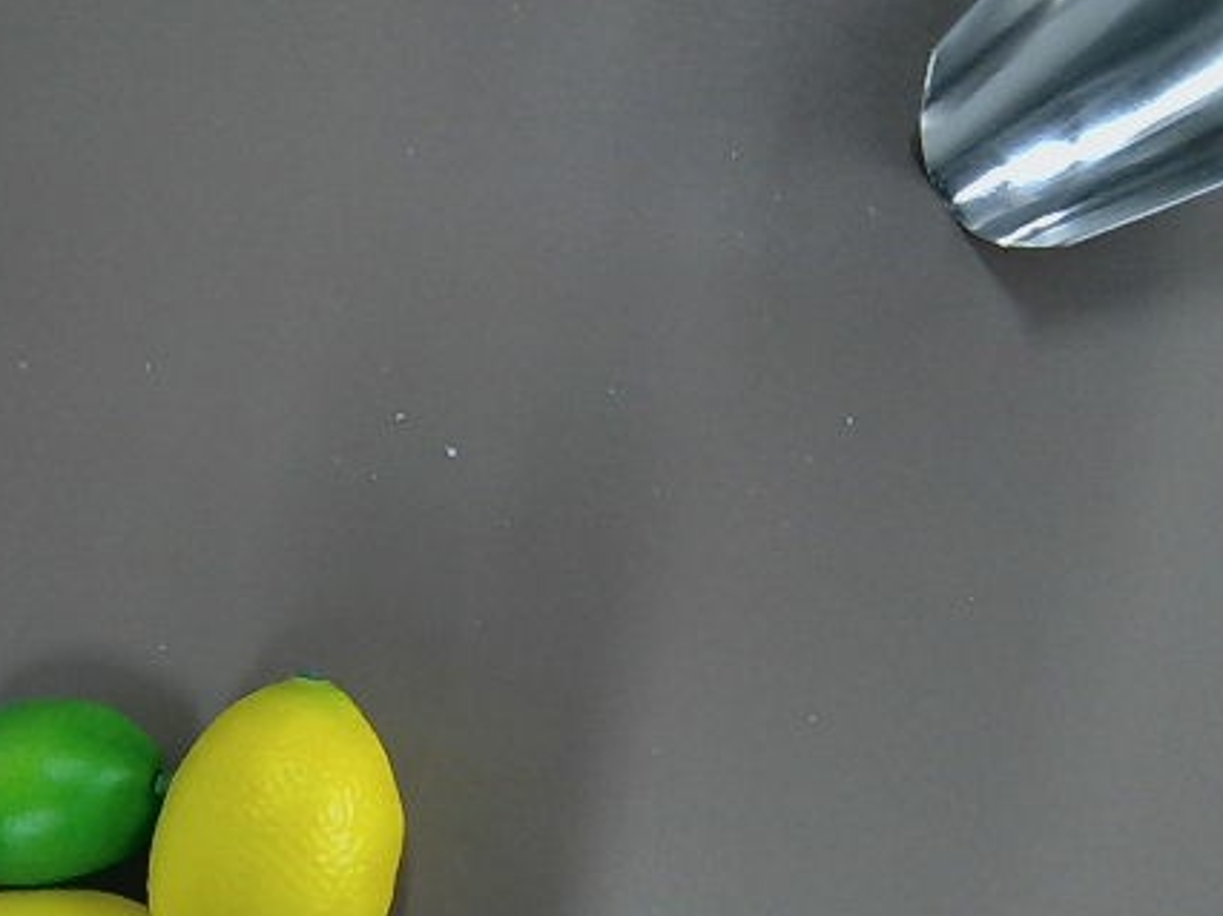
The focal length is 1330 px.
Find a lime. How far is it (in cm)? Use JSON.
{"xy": [38, 788], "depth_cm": 36.4}
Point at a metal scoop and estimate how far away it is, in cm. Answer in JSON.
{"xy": [1212, 18], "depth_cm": 36.1}
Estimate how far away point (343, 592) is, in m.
0.40
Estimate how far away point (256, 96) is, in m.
0.42
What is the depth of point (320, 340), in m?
0.41
